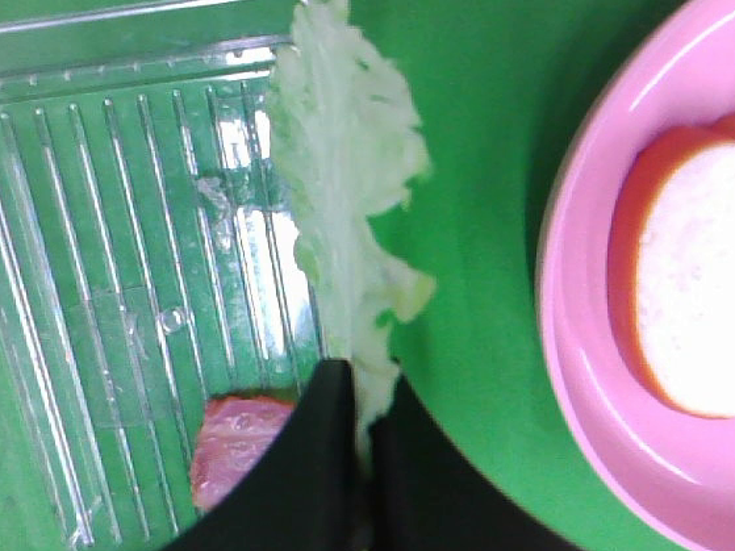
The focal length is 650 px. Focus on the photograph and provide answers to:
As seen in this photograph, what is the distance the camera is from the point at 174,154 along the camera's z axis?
210 mm

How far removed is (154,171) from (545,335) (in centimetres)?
13.5

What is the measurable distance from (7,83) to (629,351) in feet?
0.718

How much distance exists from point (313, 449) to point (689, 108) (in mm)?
176

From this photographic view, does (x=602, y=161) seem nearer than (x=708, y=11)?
No

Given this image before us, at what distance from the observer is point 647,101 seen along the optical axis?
199 millimetres

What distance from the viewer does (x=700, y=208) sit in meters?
0.196

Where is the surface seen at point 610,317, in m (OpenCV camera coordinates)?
(0.082, 0.014, 0.225)

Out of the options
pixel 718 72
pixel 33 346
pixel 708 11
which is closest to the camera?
pixel 708 11

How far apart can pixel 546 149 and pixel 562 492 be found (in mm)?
132

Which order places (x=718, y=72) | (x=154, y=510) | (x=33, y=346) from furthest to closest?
(x=154, y=510), (x=33, y=346), (x=718, y=72)

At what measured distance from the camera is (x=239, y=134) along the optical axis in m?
0.209

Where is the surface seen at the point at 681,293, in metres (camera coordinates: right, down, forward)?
(0.097, 0.005, 0.204)

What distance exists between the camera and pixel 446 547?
65mm

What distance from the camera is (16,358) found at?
0.231 meters

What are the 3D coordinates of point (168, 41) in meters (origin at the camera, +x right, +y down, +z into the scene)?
(-0.062, -0.073, 0.198)

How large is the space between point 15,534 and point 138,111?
17.0cm

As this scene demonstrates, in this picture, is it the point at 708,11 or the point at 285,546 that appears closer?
the point at 285,546

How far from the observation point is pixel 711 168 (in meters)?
0.194

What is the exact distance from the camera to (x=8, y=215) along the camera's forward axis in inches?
8.46

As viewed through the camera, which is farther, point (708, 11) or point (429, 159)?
point (429, 159)

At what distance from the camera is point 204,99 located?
20.4 centimetres

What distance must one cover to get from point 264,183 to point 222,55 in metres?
0.042
